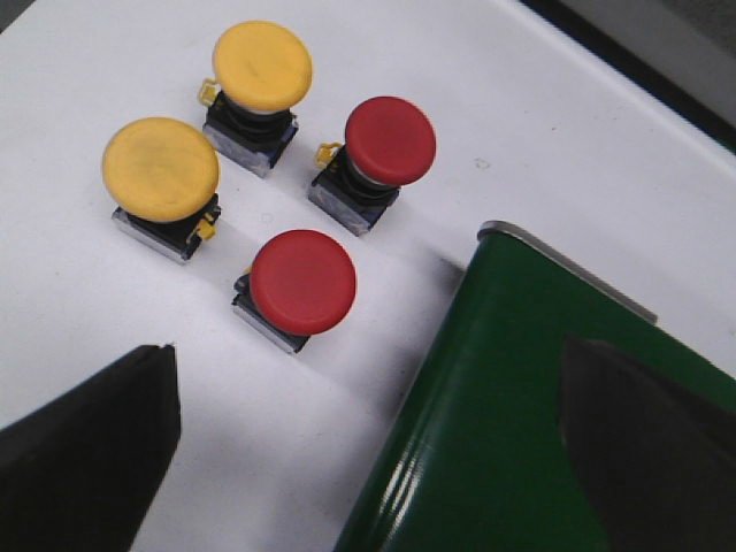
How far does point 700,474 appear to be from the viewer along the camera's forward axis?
0.223 ft

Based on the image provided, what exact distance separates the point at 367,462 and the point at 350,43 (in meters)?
0.22

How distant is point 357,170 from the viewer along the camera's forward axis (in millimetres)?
229

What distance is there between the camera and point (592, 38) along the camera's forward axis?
362 mm

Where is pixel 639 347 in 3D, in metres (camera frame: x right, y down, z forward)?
(0.112, 0.040, 0.234)

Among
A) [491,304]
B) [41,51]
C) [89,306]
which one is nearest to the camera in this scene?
[491,304]

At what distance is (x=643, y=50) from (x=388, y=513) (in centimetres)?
31.4

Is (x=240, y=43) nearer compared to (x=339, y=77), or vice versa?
(x=240, y=43)

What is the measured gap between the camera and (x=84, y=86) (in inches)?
10.55

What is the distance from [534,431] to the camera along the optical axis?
21.3cm

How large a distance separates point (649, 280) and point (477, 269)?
0.506 ft

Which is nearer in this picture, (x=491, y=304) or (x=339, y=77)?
(x=491, y=304)

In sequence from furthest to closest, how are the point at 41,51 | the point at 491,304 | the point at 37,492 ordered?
the point at 41,51 → the point at 491,304 → the point at 37,492

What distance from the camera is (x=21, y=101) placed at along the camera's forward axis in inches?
10.17

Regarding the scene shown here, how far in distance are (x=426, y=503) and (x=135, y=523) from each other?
13.2 cm

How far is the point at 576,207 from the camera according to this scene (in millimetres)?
328

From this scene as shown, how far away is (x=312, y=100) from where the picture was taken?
299 mm

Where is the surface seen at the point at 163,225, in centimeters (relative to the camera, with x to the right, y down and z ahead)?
(-8.2, -1.0, 22.7)

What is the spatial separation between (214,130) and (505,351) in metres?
0.16

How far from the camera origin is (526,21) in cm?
35.3

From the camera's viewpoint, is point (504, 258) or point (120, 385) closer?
point (120, 385)

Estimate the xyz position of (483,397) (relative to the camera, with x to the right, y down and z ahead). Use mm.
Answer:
(43, 55, 211)

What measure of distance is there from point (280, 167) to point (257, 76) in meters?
0.07
